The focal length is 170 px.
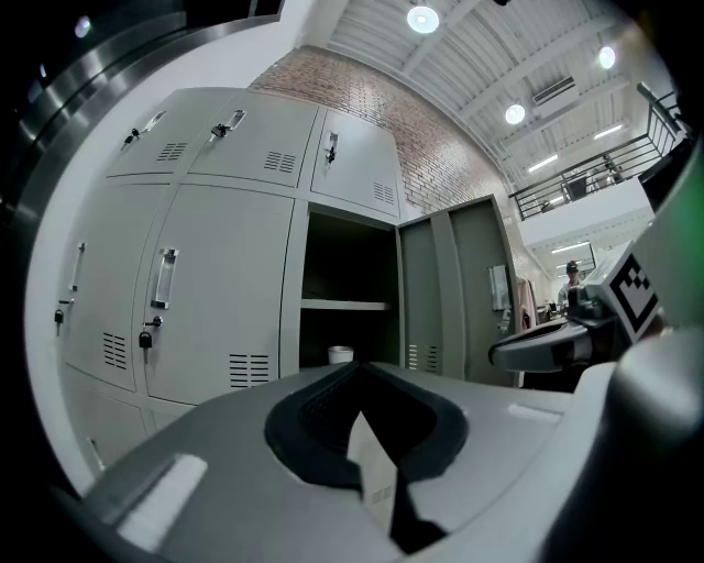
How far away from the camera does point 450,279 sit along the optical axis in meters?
0.33

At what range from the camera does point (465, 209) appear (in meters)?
0.32

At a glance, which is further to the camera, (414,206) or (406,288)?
(414,206)

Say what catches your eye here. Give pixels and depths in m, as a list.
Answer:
- cup (341, 355): 0.396 m

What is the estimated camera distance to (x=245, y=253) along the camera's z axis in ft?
0.88

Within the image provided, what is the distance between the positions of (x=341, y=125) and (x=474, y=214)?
1.589ft

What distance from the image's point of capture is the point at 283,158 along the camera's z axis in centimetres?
32.7

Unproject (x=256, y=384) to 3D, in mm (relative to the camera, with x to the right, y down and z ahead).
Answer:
(-170, 183, 238)

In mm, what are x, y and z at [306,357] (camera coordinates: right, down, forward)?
(-198, 325, 639)

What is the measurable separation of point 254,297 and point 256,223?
0.14 metres

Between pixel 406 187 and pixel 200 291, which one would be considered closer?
pixel 200 291

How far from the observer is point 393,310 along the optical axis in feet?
1.49

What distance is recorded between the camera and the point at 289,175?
32.9cm

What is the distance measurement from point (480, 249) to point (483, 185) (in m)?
2.89

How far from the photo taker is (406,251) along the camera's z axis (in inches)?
16.72

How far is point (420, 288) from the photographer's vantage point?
0.38 metres

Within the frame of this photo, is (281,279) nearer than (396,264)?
Yes

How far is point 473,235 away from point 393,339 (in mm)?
327
